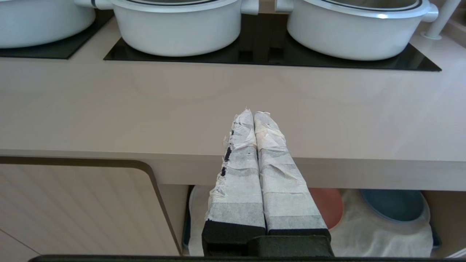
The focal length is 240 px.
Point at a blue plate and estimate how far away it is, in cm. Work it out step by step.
Location: (397, 204)
Edges: (368, 205), (424, 206)
Span in the image = sqrt((424 - 368)^2 + (206 - 205)^2) = 56 px
Real span ≈ 17.7 cm
Depth = focal length * real span / span in the image = 240 * 17.7 / 56 = 75.9 cm
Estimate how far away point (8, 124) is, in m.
0.40
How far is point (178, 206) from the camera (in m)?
0.64
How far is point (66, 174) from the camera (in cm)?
40.1
